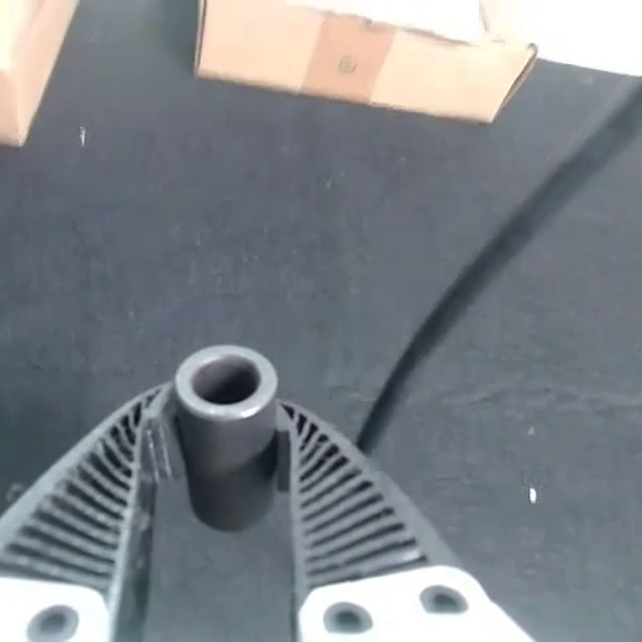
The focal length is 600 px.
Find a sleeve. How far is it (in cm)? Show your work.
Position in the image: (224, 448)
Opposite edges: (179, 438), (276, 437)
Apparent size = sqrt((276 - 179)^2 + (438 - 437)^2) = 97 px
True size: about 1.9 cm
Distance from the camera = focal length * true size / apparent size = 600 * 1.9 / 97 = 11.8 cm
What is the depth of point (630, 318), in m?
0.289
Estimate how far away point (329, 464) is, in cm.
10.6
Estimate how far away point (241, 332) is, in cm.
23.9
